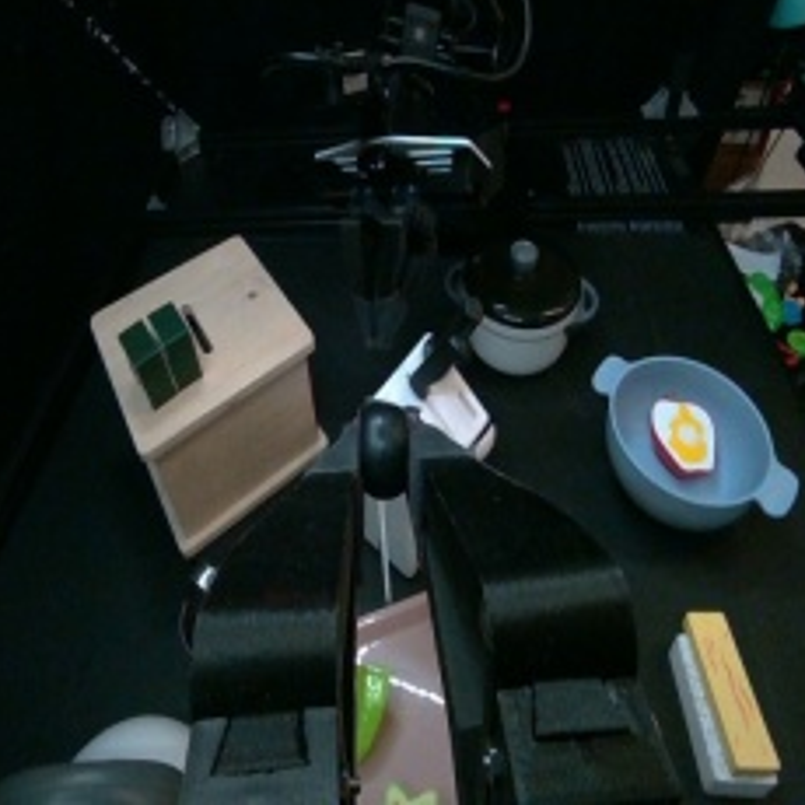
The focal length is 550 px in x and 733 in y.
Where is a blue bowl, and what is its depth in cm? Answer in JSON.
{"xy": [638, 432], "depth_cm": 47.0}
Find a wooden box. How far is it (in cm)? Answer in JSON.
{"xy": [211, 383], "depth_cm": 41.6}
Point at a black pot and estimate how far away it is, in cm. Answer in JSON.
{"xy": [526, 316], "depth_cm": 50.0}
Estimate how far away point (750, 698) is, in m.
0.337
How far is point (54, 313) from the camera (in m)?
0.574
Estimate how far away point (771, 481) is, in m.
0.395
